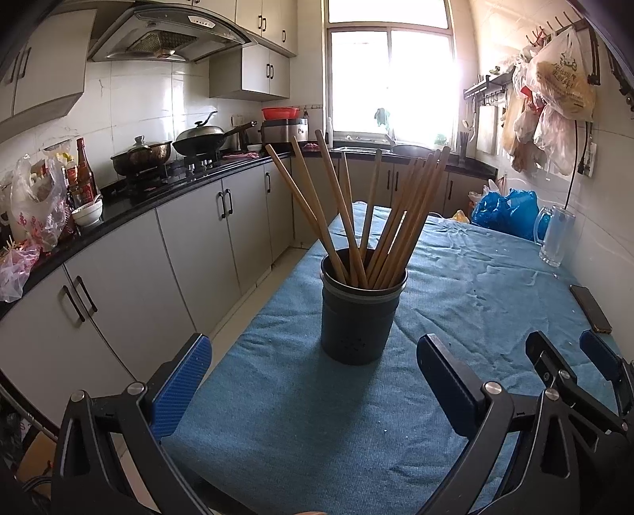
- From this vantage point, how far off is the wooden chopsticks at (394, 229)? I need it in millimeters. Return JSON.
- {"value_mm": 234}
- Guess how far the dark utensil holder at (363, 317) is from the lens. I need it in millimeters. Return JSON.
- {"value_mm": 203}
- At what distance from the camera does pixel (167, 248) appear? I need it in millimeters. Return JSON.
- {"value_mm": 777}
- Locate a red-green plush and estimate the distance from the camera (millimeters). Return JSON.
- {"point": null, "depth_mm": null}
